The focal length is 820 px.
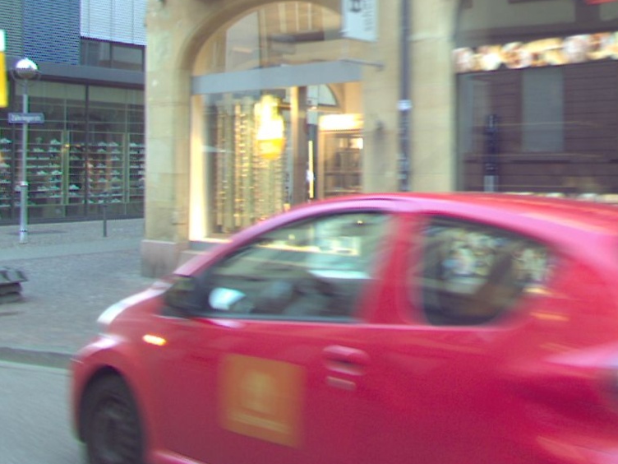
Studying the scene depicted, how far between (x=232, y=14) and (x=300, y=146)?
181cm

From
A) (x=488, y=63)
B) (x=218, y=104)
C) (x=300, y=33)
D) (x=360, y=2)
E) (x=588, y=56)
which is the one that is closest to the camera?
(x=588, y=56)

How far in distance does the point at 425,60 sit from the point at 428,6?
0.51 m

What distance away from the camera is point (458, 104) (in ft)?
26.2

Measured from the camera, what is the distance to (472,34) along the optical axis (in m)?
8.19

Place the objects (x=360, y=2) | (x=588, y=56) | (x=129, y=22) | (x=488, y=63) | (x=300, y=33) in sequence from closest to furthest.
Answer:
(x=588, y=56), (x=488, y=63), (x=360, y=2), (x=300, y=33), (x=129, y=22)

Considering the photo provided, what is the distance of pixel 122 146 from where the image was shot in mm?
30303

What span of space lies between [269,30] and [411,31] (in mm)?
4427

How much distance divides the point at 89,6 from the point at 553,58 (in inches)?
745

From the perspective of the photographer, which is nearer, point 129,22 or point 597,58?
point 597,58

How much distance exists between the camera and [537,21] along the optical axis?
10.00 m

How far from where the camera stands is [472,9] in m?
8.15

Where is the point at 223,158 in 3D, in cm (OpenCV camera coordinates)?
(-109, -96, 1109)

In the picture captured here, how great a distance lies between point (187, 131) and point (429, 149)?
4060mm

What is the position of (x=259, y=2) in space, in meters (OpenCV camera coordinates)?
(-0.58, -2.68, 9.80)

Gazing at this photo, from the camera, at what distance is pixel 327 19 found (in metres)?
11.1

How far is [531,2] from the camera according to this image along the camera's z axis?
9.95m

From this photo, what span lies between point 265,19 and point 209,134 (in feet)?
5.63

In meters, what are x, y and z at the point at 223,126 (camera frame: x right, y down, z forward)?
(-1.09, -1.36, 11.00)

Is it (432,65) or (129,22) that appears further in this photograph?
(129,22)

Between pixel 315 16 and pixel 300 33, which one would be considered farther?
pixel 300 33

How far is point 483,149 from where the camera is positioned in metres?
8.35

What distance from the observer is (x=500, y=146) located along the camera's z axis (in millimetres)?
8958
